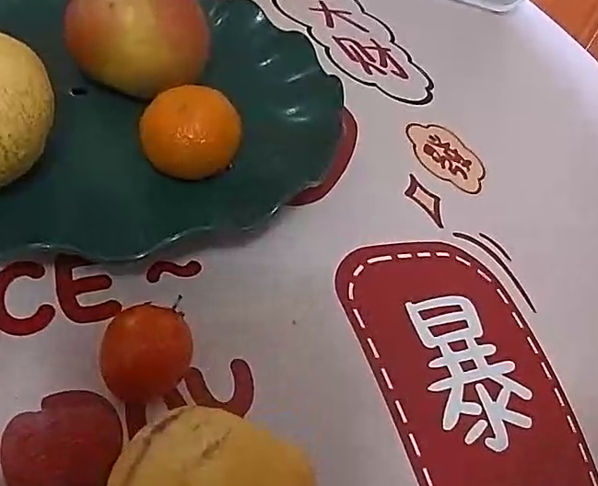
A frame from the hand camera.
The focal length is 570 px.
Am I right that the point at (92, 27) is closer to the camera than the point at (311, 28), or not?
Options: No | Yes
Yes
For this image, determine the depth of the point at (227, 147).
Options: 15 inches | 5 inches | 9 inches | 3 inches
9 inches
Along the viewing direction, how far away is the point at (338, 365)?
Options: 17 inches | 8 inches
8 inches
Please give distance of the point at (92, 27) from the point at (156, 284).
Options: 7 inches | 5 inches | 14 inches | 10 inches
5 inches
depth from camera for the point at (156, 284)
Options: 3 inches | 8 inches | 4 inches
8 inches
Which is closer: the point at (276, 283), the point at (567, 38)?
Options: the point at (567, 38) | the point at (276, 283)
the point at (276, 283)
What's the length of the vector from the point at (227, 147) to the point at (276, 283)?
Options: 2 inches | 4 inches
2 inches
